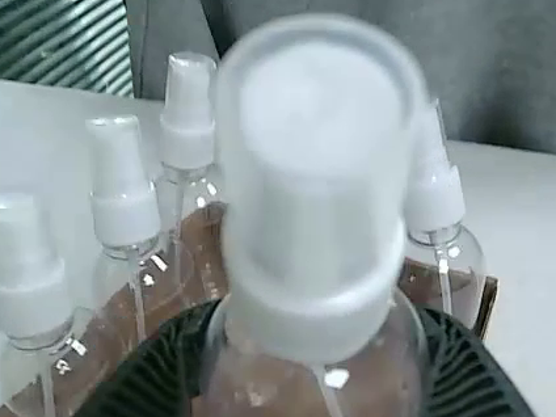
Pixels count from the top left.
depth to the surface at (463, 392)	9.6 cm
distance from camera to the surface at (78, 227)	39.3 cm
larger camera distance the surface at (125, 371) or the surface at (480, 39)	the surface at (480, 39)
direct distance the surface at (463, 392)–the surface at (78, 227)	33.8 cm
